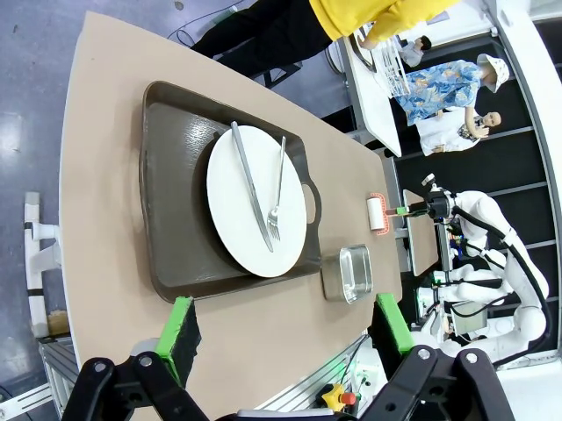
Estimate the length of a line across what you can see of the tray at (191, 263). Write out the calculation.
Actual span ≈ 28.0 cm
Opposite edges: (218, 103), (242, 289)
Apparent span = √((242 - 218)² + (289 - 103)²) = 188 px
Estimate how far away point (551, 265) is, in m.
3.138
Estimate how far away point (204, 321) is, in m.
0.405
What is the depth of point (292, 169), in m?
0.618
